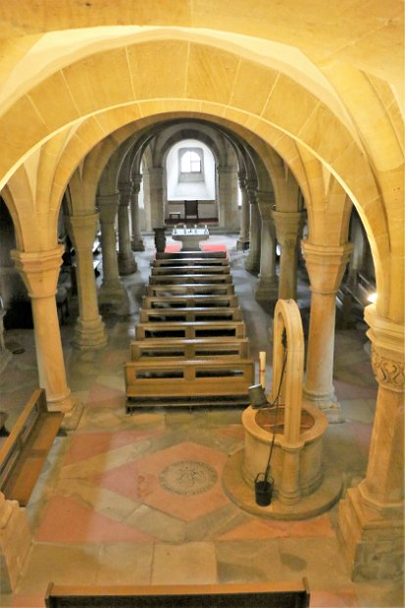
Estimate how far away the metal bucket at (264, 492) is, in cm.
591.4
